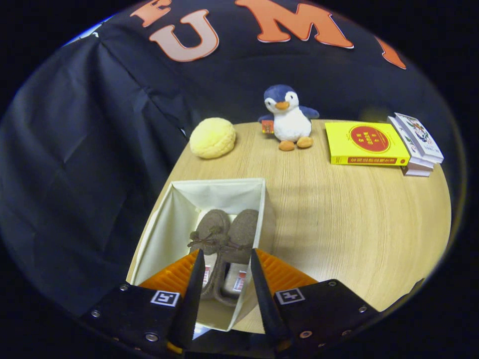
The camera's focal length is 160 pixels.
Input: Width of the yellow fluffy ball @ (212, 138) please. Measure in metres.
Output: 0.163
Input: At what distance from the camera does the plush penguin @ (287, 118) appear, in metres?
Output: 0.431
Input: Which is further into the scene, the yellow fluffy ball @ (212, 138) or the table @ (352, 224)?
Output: yellow fluffy ball
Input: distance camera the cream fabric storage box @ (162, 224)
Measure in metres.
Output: 0.312
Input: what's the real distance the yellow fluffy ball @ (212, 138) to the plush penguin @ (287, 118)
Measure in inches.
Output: 10.0
